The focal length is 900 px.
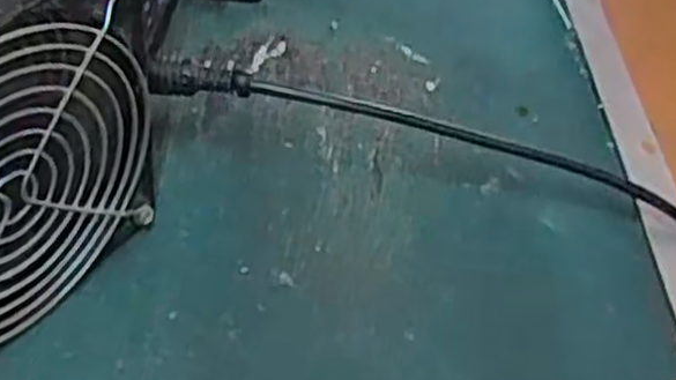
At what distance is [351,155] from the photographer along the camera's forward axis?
0.377 m

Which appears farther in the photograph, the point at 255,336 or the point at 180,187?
the point at 180,187

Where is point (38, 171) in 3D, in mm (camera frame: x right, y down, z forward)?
(-91, -5, 267)

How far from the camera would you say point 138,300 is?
0.316 m

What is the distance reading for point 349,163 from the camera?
1.226ft

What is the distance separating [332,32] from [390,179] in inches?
4.01

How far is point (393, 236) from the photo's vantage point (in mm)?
351

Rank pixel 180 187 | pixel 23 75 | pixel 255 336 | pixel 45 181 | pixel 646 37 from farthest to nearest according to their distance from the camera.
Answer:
pixel 646 37 → pixel 180 187 → pixel 255 336 → pixel 45 181 → pixel 23 75

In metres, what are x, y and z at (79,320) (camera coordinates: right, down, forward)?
(-0.090, 0.045, 0.308)

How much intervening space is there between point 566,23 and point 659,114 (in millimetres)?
1300

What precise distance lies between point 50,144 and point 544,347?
0.596ft

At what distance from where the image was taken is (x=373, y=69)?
1.374 ft

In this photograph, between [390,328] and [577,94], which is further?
[577,94]

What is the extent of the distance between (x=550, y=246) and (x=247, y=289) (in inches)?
4.69

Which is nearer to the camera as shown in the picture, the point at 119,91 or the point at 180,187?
the point at 119,91

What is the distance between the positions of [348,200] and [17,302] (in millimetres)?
133

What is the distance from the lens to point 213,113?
385 millimetres

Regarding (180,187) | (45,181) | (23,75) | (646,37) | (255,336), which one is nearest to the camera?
(23,75)

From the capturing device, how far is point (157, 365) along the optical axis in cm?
30.0

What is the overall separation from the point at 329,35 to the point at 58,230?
191mm

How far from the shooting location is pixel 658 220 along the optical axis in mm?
365

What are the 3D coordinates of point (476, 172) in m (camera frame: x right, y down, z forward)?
(0.057, -0.008, 0.377)

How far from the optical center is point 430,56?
426 mm
